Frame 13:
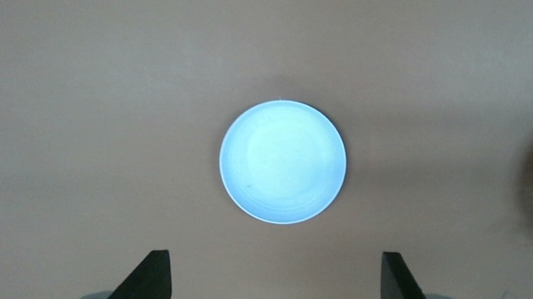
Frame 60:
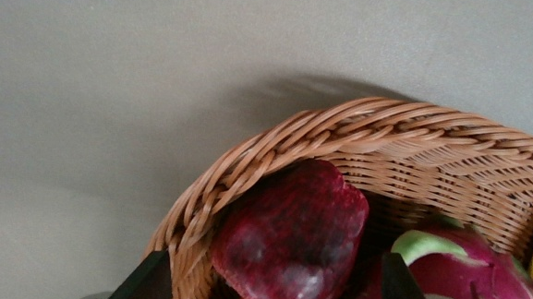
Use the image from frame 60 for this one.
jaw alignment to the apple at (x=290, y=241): 0.3 inches right, then 0.7 inches up
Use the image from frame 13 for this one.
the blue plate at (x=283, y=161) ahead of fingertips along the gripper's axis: 16.7 inches
